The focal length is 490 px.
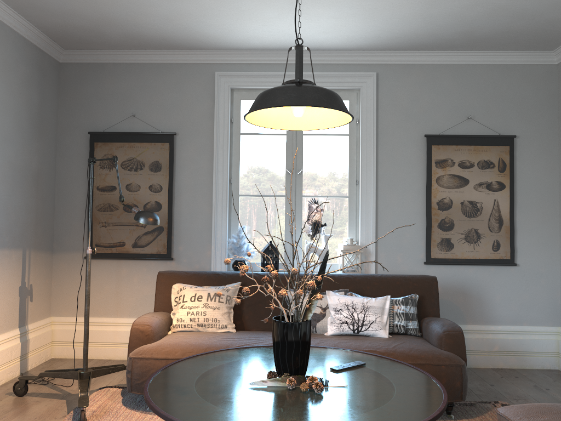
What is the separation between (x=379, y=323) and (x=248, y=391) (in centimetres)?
152

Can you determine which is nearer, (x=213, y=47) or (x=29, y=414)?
(x=29, y=414)

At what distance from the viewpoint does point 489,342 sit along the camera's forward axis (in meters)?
4.16

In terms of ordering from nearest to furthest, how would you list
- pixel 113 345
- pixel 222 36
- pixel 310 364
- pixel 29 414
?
pixel 310 364
pixel 29 414
pixel 222 36
pixel 113 345

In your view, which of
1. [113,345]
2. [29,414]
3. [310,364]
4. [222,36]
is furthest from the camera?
[113,345]

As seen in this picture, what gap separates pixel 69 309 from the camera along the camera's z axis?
4.33 metres

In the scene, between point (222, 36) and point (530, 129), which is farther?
point (530, 129)

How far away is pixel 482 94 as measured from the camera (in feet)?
14.1

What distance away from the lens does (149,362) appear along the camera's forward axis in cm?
298

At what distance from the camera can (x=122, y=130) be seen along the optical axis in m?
4.39

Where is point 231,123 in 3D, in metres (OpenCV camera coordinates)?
(-0.45, -0.76, 4.42)

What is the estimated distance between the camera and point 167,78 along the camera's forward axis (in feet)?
14.4

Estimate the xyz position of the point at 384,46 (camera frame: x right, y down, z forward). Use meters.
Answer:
(0.89, -1.38, 4.17)

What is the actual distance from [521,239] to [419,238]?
877 mm

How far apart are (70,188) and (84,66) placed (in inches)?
44.1

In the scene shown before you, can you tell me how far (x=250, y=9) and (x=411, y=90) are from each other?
5.43ft

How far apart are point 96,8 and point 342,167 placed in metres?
2.33

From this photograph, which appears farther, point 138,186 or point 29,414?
point 138,186

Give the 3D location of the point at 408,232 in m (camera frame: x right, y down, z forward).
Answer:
(1.12, 0.22, 4.27)

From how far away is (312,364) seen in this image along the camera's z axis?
2.43 metres

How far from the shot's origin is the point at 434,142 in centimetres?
425

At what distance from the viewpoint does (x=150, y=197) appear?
4310mm

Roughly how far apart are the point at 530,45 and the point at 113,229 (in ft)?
12.9
